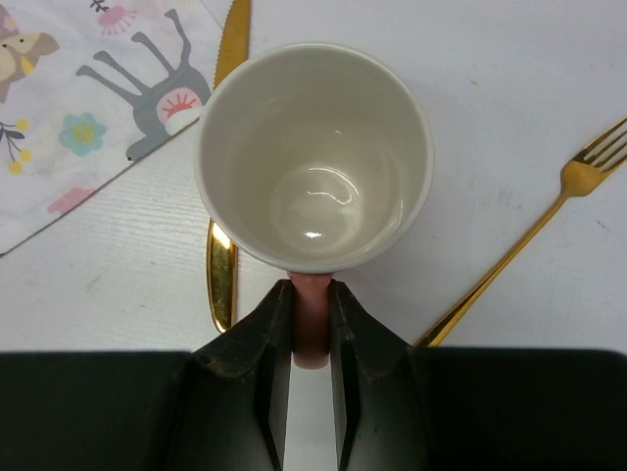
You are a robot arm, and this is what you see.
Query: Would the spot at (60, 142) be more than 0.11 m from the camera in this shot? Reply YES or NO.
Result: YES
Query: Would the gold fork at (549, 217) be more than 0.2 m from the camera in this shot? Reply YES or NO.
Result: YES
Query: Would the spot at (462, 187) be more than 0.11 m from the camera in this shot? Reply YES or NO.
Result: YES
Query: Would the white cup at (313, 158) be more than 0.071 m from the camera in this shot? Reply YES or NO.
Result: YES
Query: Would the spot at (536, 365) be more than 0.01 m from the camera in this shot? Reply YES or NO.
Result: YES
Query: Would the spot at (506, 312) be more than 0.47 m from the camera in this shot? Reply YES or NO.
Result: NO
